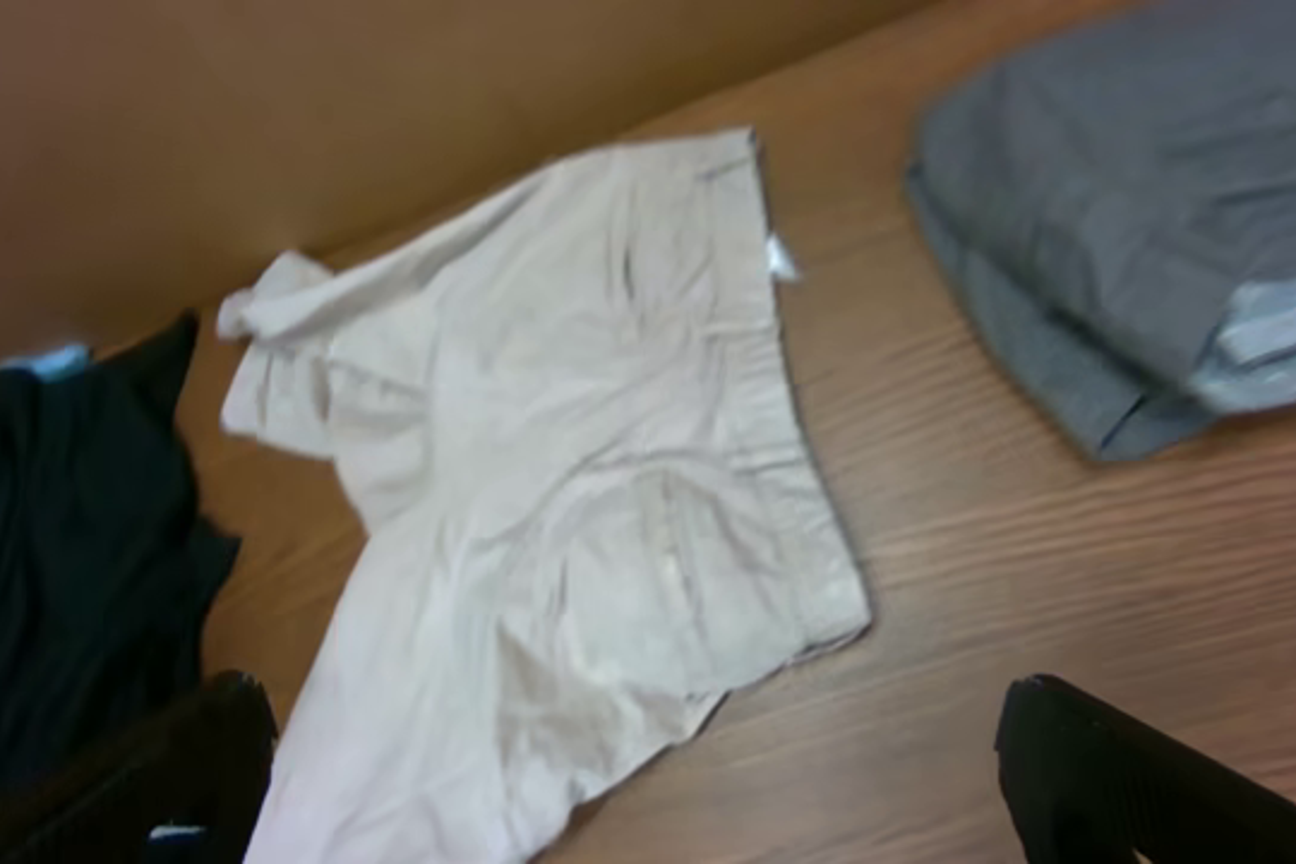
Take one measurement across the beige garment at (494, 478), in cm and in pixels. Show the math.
Physical size ~ 43.8 cm
Opposite edges: (433, 231), (575, 804)
Size in the image = sqrt((575 - 433)**2 + (804 - 231)**2) = 590 px
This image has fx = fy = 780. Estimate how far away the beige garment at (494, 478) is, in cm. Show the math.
Distance from the camera = focal length * physical size / size in the image = 780 * 43.8 / 590 = 57.9 cm
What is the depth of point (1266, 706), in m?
0.413
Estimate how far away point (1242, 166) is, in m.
0.435
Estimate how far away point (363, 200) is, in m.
0.670
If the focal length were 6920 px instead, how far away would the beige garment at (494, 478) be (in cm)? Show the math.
Distance from the camera = focal length * physical size / size in the image = 6920 * 43.8 / 590 = 513.7 cm
